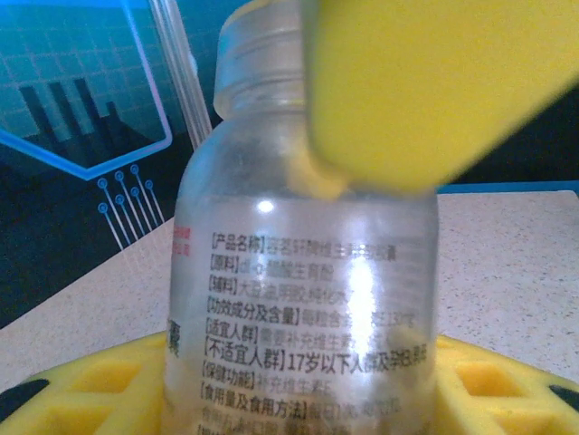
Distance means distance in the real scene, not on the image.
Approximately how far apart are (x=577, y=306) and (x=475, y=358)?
1.077ft

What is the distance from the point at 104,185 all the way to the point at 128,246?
0.392 feet

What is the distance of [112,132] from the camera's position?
63.1cm

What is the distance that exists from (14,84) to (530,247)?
0.713m

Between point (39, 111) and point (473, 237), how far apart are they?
0.643m

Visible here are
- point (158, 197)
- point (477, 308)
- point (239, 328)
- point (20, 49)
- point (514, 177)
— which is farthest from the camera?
point (158, 197)

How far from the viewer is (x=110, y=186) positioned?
62.6 centimetres

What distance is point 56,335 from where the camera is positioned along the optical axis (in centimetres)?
43.7

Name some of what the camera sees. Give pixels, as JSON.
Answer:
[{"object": "clear bottle", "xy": [303, 307]}]

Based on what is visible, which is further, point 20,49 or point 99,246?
point 99,246

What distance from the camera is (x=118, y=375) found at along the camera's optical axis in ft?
0.232

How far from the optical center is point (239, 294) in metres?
0.048

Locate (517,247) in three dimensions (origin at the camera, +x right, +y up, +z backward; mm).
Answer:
(267, -36, -408)

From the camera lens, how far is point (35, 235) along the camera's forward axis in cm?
51.8

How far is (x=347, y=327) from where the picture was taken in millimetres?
46

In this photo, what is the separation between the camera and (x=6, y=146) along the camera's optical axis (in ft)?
1.600

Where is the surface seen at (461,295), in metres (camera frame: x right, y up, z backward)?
(0.175, -0.080, -0.355)

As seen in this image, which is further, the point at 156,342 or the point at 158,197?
the point at 158,197
